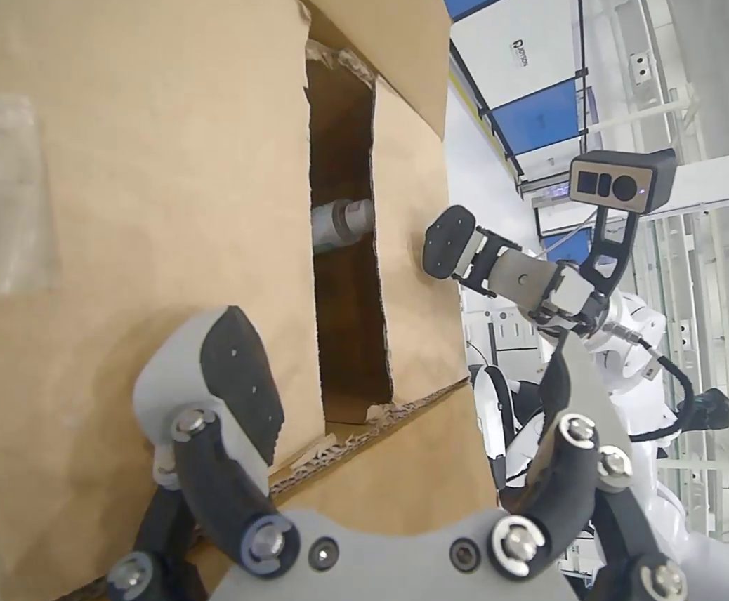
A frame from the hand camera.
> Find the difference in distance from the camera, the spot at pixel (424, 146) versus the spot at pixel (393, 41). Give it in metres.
Roughly 0.05 m.
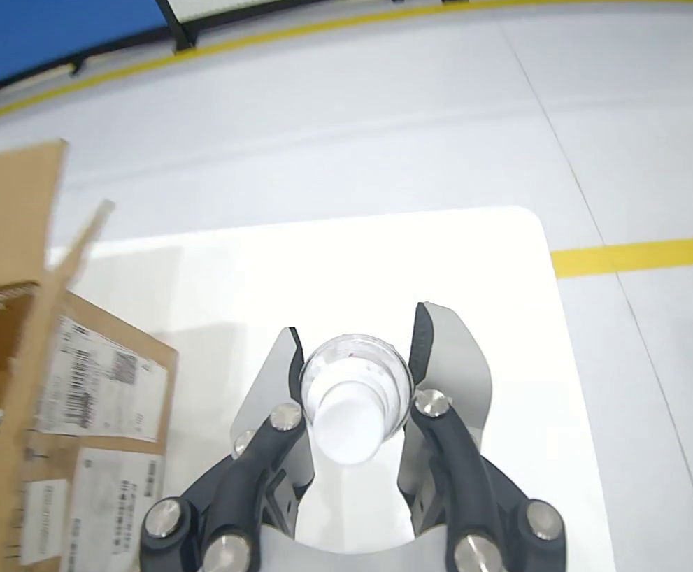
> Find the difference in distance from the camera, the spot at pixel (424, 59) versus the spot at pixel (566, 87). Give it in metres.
Roughly 0.22 m.
